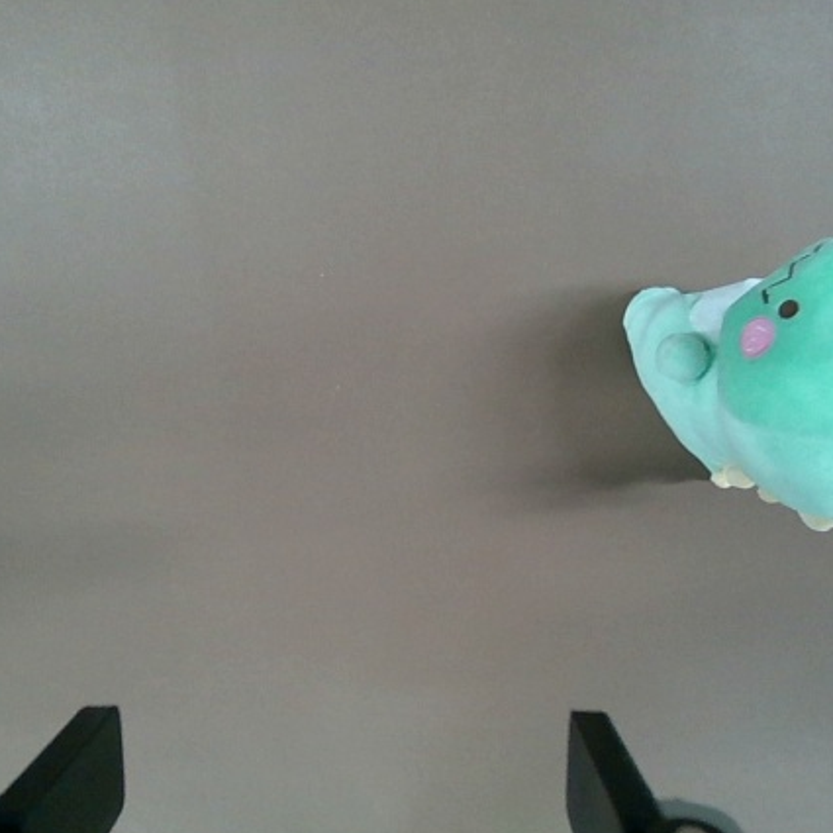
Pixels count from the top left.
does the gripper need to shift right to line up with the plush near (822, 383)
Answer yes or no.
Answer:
Yes
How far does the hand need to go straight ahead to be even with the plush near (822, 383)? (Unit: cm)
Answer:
15.1 cm
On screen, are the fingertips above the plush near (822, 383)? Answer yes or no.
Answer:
No
